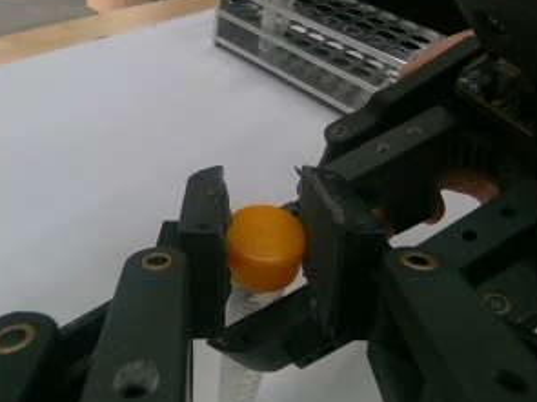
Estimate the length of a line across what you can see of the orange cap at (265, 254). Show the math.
Actual span ≈ 2.2 cm
Opposite edges: (265, 206), (265, 291)
Span in pixels = 291 − 206 = 85 px
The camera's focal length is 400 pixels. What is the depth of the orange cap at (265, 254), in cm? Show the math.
Depth = focal length × actual span ÷ span in pixels = 400 × 2.2 ÷ 85 = 10.4 cm
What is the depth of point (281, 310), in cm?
10.4
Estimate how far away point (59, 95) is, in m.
0.35
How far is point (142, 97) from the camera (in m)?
0.37
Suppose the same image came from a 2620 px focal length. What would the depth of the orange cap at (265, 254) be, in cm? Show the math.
Depth = focal length × actual span ÷ span in pixels = 2620 × 2.2 ÷ 85 = 67.8 cm
